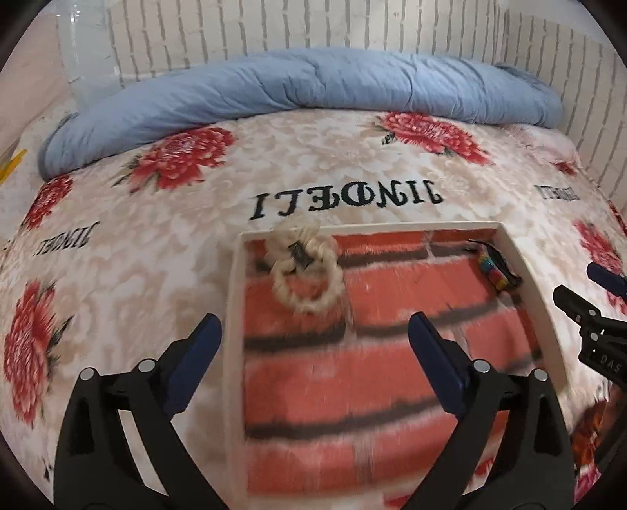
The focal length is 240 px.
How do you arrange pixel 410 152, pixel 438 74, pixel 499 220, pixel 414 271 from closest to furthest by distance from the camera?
pixel 414 271 < pixel 499 220 < pixel 410 152 < pixel 438 74

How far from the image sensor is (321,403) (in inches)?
6.46

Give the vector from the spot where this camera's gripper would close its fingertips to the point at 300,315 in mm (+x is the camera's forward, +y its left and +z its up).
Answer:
(82, 11, -24)

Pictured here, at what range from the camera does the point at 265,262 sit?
0.813 feet

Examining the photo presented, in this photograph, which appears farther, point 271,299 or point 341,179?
point 341,179

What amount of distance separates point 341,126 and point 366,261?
0.356 m

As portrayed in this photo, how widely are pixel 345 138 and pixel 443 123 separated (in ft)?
1.089

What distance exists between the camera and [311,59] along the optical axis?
1.657 feet

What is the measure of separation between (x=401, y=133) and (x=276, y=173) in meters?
0.306

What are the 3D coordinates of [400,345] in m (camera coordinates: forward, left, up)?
(0.194, -0.077, -0.084)

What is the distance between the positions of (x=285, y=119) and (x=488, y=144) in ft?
1.739

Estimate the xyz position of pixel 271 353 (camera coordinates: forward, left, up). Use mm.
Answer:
(190, 36, -88)

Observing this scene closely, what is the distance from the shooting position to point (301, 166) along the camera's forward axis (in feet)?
1.207

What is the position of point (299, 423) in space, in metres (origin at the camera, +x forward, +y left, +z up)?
(0.153, 0.011, -0.135)

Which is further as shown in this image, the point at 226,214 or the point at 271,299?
the point at 226,214

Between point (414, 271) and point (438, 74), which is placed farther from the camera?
point (438, 74)

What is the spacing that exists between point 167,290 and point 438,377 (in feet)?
0.843

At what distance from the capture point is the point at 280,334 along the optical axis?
201 mm

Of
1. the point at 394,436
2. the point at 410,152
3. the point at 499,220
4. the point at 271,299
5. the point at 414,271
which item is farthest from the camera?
the point at 410,152

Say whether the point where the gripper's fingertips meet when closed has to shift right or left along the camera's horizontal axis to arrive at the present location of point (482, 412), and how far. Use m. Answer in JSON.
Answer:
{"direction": "right", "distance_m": 0.049}

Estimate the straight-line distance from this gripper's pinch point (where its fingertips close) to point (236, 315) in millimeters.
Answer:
92

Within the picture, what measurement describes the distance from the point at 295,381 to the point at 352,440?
69 millimetres

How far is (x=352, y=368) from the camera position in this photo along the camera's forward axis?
0.599 ft

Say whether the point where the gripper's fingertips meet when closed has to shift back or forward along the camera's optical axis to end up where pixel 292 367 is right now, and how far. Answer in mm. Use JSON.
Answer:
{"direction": "forward", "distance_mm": 52}

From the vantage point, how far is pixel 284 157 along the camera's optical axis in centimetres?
38.9

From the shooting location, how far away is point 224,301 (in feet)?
0.735

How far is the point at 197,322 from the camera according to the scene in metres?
0.208
